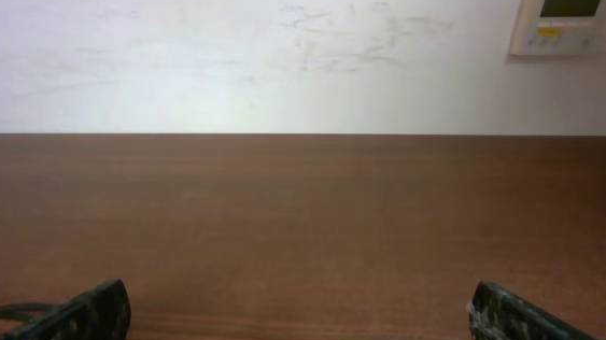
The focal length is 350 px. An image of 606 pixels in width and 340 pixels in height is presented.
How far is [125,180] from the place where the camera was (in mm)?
487

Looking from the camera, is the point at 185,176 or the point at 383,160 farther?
the point at 383,160

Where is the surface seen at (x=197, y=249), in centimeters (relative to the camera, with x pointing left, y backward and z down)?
(11.0, -36.3, 8.3)

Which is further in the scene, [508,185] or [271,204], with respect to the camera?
[508,185]

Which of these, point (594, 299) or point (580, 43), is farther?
point (580, 43)

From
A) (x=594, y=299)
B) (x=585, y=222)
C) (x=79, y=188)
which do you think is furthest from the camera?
(x=79, y=188)

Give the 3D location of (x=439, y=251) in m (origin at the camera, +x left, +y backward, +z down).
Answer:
(-0.141, -0.359, 0.084)

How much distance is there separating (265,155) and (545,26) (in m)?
0.463

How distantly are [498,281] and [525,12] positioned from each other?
412 millimetres

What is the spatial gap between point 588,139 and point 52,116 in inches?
36.98

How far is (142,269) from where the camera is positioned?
0.337 meters

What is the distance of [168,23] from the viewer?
21.25 inches

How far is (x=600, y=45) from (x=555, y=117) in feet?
0.399

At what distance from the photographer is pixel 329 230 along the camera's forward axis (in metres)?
0.390

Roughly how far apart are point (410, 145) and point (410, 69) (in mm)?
124

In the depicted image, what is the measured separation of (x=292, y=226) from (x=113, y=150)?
36.0 centimetres

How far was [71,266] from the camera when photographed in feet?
1.120

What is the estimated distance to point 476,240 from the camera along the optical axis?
0.374 m

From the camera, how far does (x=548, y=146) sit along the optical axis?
1.899ft

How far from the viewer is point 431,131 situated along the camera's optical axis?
62.0 centimetres

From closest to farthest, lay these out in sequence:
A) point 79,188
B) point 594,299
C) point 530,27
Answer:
1. point 594,299
2. point 79,188
3. point 530,27

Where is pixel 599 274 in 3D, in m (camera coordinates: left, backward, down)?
(-0.282, -0.330, 0.100)

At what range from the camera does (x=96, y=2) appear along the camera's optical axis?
526 millimetres
